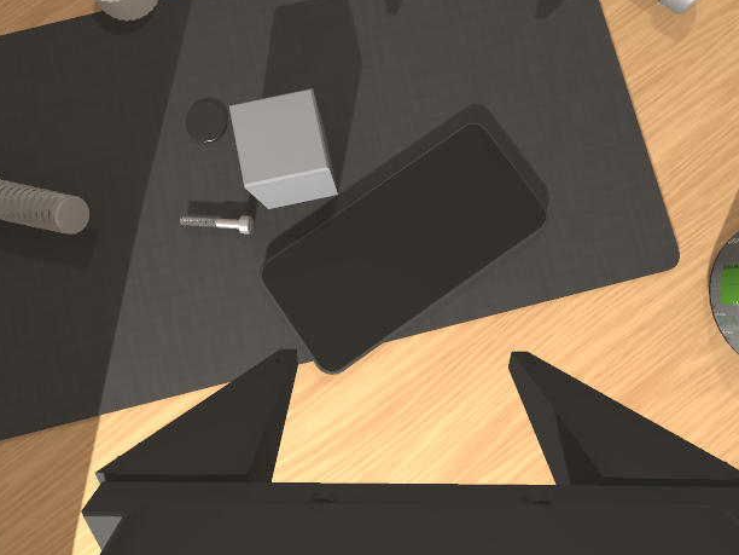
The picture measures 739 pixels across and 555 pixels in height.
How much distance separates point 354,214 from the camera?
19.1 centimetres

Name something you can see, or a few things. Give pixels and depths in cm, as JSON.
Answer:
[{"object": "bolt", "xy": [242, 225], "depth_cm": 19.0}, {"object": "cube", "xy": [283, 149], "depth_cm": 16.2}]

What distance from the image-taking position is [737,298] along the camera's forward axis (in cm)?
17.7

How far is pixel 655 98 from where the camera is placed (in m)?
0.20

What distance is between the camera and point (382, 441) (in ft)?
0.63

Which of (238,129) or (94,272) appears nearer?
(238,129)

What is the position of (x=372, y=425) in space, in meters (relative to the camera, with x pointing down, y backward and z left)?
(0.079, -0.193, -0.002)

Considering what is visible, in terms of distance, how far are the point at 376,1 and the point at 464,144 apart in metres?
0.10

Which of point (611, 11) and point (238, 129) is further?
point (611, 11)

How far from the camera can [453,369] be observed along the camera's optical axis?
0.20 meters

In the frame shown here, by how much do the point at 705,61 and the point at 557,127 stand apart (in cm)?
9.7

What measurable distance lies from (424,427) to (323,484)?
14.3 centimetres

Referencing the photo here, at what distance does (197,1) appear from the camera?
210 millimetres

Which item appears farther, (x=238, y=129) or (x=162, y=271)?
(x=162, y=271)

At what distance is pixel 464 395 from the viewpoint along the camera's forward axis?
0.19 m

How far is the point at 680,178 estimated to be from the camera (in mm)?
201

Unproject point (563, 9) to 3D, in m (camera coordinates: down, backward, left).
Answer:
(-0.154, -0.206, -0.112)

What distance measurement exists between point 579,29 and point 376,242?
0.17m
